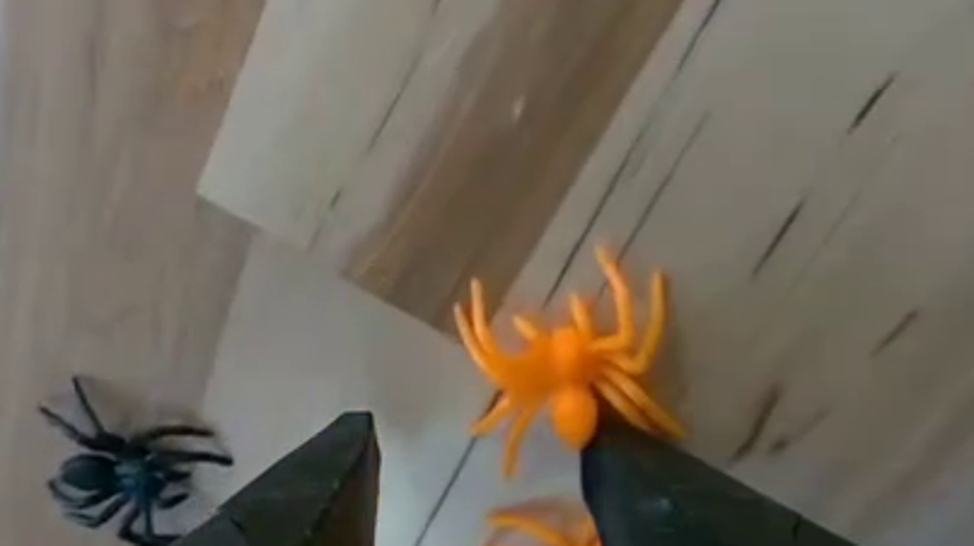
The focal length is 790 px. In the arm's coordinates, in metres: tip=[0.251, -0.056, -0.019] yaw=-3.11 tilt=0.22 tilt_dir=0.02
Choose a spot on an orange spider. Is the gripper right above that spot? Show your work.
Orange spider: at (566, 370)
Where the gripper would land: (500, 454)
Offset right in the image ≈ 0.008 m
Offset up in the image ≈ 0.015 m
Image right, in the arm's axes = (cos(yaw), sin(yaw)) = (cos(-3.11), sin(-3.11)) = (-1.000, -0.032)
Image up, in the arm's axes = (-sin(yaw), cos(yaw)) = (0.032, -1.000)
Move = offset right * image right + offset up * image up = 0.008 * (-1.000, -0.032) + 0.015 * (0.032, -1.000) = (-0.008, -0.015) m
New position = tip + move = (0.251, -0.056) + (-0.008, -0.015) = (0.243, -0.071) m
Distance to move = sqrt((-0.008)^2 + (-0.015)^2) = 0.017 m
Lined up (within 0.02 m)? 0.017 < 0.02, so yes
